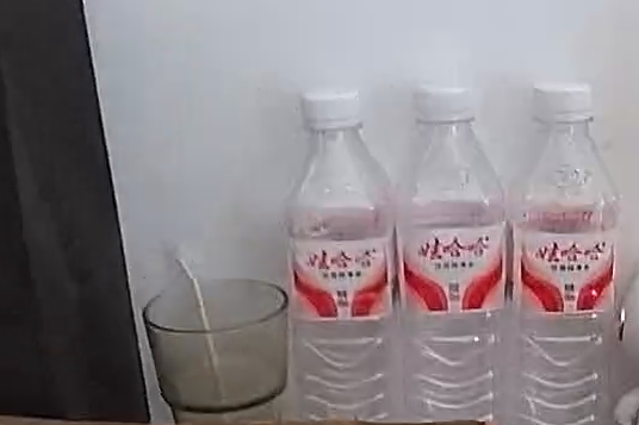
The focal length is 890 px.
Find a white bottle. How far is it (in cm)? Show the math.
Pixel: (454, 194)
Endpoints: (401, 253), (506, 253)
Size in pixels = 506 - 401 = 105 px
Actual size ~ 5.7 cm
Depth = focal length * actual size / size in pixels = 890 * 5.7 / 105 = 48.3 cm
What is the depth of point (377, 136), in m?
0.50
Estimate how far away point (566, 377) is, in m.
0.47
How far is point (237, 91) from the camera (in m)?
0.52
